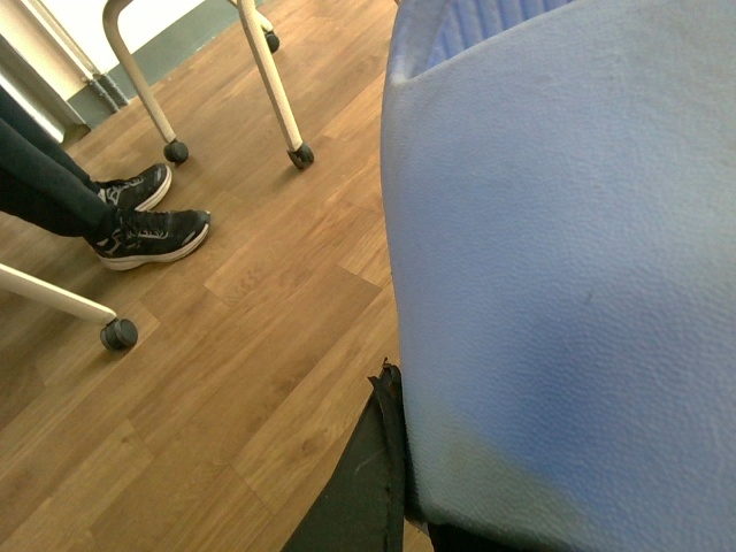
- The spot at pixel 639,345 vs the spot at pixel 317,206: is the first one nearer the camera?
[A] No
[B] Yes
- [B] Yes
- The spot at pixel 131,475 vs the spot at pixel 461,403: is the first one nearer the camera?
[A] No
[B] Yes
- [A] No
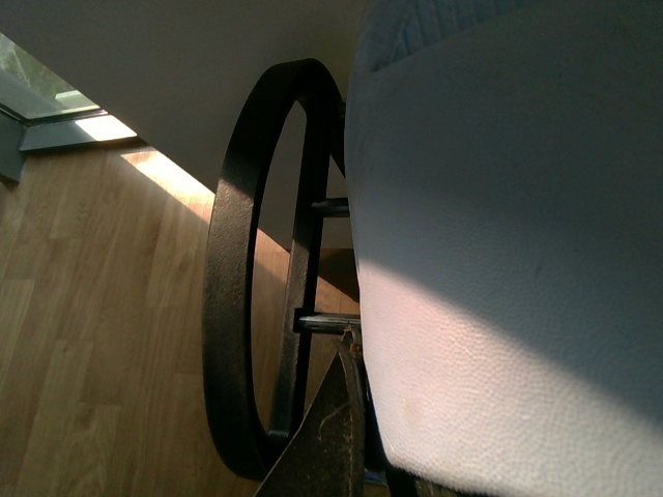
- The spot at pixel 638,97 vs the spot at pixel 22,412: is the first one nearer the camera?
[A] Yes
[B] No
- [A] Yes
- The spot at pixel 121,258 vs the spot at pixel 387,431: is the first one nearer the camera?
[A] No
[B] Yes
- [A] No
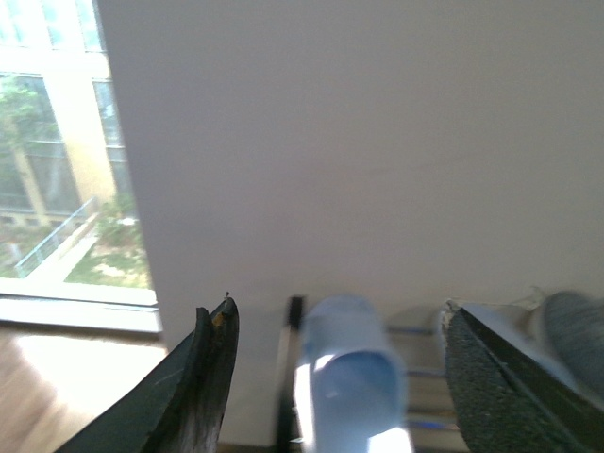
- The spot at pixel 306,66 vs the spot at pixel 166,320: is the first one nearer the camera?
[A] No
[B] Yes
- [B] Yes
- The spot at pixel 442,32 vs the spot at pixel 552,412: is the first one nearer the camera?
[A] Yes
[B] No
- [B] No
